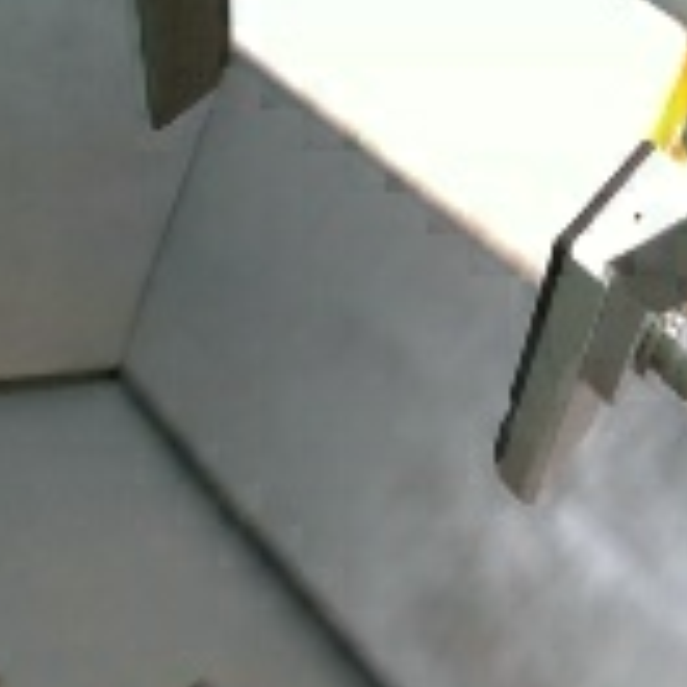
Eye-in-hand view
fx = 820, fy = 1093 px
(1) please estimate depth for pixel (575, 512)
Measure in cm. Tell me briefly.
Solution: In camera coordinates, pixel (575, 512) has a depth of 42.9 cm.
(2) please estimate depth for pixel (679, 580)
Measure in cm. Tell me briefly.
Solution: In camera coordinates, pixel (679, 580) has a depth of 40.7 cm.
(3) please estimate depth for pixel (13, 122)
Measure in cm. Tell me briefly.
Solution: In camera coordinates, pixel (13, 122) has a depth of 46.5 cm.
(4) please estimate depth for pixel (460, 486)
Measure in cm. Tell me briefly.
Solution: In camera coordinates, pixel (460, 486) has a depth of 44.2 cm.
(5) please estimate depth for pixel (221, 377)
Measure in cm. Tell me briefly.
Solution: In camera coordinates, pixel (221, 377) has a depth of 49.3 cm.
